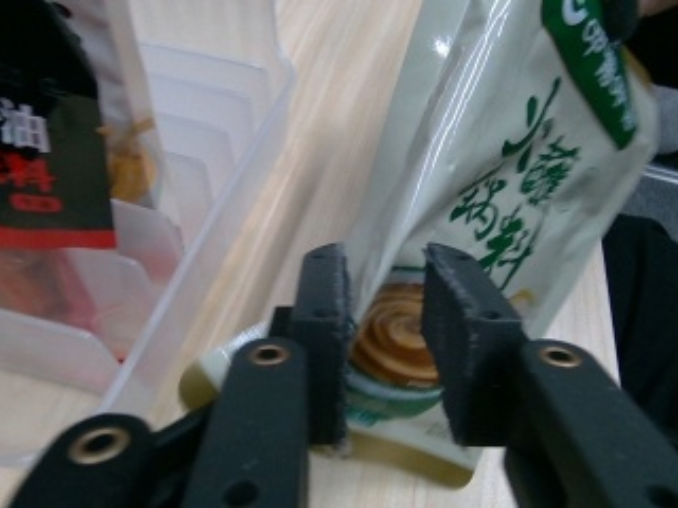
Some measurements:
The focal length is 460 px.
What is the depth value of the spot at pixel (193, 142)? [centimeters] Approximately 28.1 cm.
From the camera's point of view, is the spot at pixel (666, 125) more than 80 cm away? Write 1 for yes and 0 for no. 1
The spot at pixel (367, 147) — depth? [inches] Approximately 11.6 in.
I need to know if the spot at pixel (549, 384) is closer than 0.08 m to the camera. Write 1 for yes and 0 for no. 1
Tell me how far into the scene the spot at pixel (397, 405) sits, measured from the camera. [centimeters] Approximately 14.4 cm.
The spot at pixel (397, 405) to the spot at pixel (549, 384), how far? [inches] Approximately 3.3 in.
